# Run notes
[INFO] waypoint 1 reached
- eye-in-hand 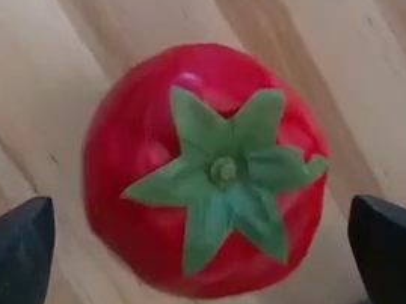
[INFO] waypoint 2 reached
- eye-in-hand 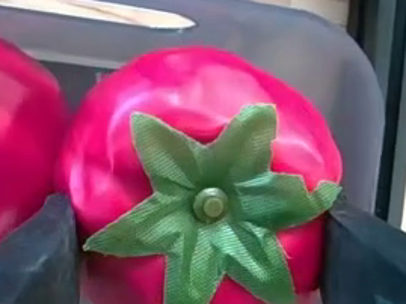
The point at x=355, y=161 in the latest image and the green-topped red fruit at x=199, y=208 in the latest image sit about 118 millimetres from each other.
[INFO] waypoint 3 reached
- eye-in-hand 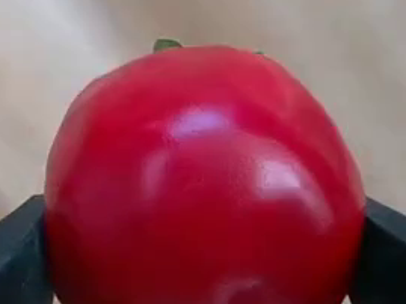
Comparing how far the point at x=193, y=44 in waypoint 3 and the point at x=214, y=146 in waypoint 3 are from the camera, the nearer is the point at x=214, y=146 in waypoint 3.
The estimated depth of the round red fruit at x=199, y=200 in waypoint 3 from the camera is 83 millimetres.
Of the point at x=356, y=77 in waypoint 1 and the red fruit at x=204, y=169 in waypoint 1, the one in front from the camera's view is the red fruit at x=204, y=169 in waypoint 1.
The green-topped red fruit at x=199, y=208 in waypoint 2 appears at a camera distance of 91 millimetres.
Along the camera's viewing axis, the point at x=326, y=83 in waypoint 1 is 169 millimetres out.
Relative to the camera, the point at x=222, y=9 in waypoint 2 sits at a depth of 176 millimetres.
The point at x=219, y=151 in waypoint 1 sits 114 millimetres from the camera.
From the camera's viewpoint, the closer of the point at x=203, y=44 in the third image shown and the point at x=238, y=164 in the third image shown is the point at x=238, y=164 in the third image shown.
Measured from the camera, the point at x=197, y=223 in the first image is 114 millimetres away.
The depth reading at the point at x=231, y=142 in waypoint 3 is 84 millimetres.
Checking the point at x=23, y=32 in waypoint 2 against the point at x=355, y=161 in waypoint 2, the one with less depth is the point at x=23, y=32 in waypoint 2.
